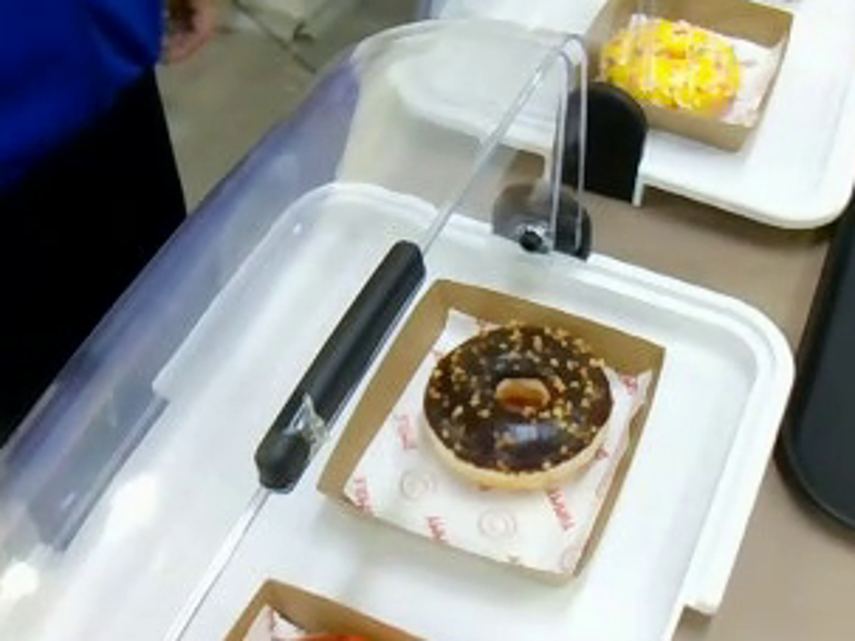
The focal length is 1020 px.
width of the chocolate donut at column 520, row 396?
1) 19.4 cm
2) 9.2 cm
2
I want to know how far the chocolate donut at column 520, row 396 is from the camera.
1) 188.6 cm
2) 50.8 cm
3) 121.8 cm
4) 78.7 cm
2
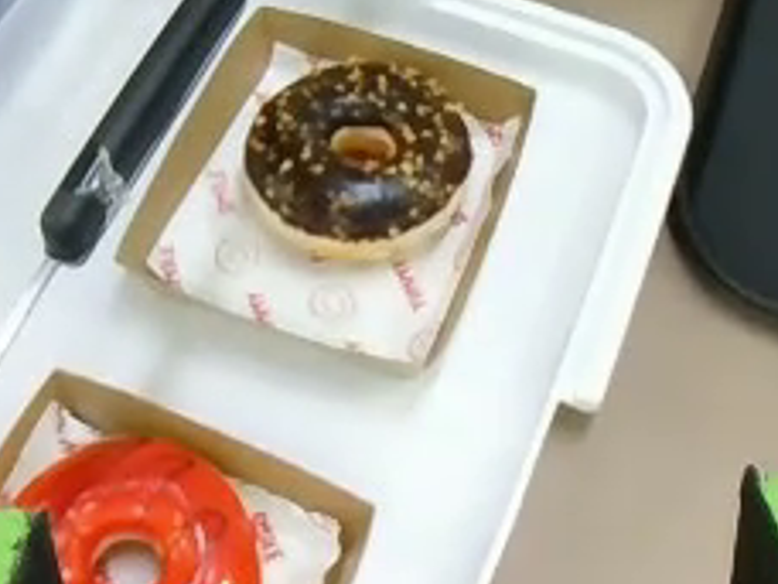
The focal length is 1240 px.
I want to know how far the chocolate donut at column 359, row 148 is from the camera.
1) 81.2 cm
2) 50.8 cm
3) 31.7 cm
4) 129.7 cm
2
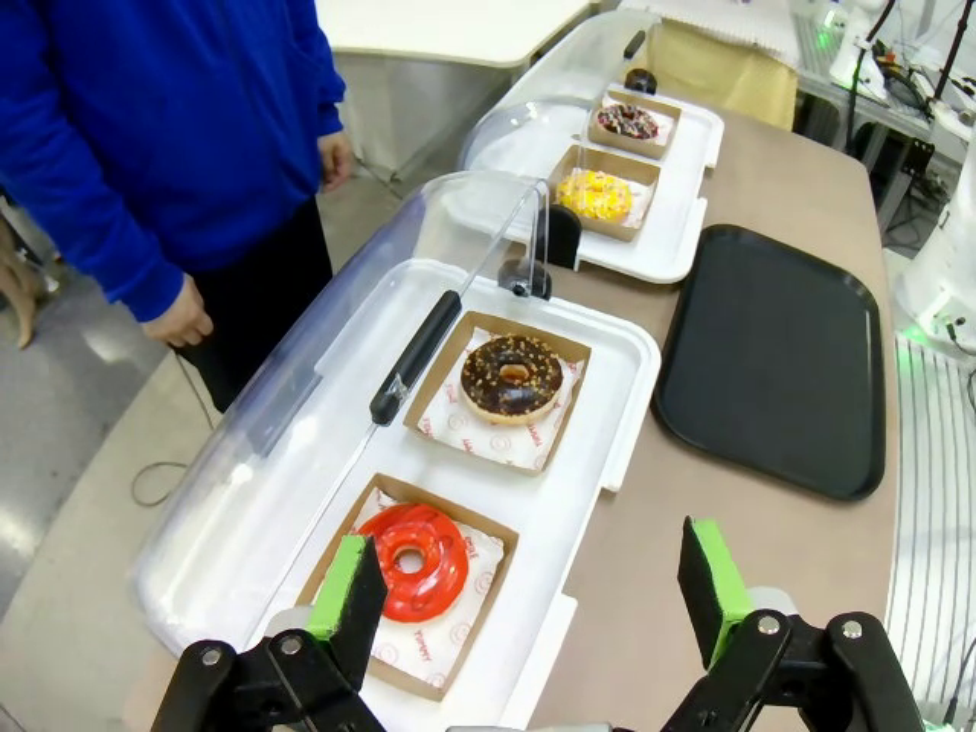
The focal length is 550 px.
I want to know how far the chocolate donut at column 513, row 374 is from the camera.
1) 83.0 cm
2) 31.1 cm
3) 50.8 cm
3
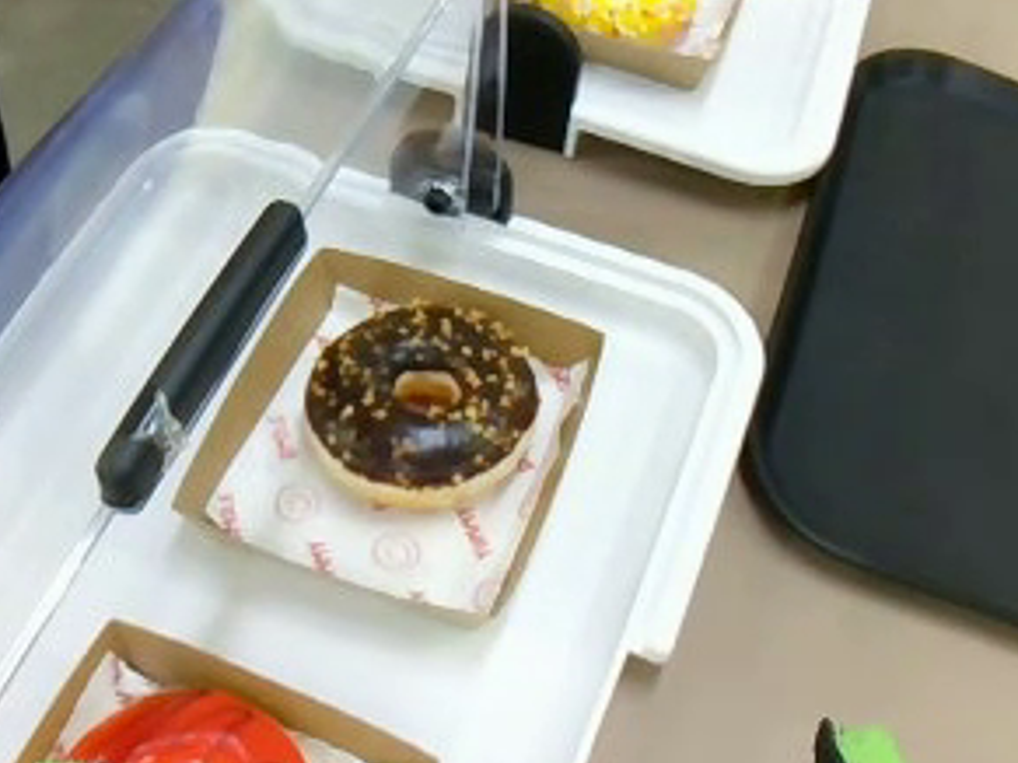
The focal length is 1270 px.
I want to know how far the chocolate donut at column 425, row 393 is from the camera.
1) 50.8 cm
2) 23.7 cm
1
